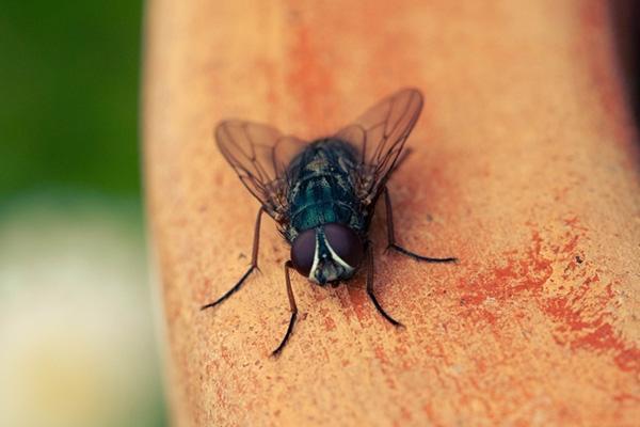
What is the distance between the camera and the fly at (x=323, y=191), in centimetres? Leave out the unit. 5.1
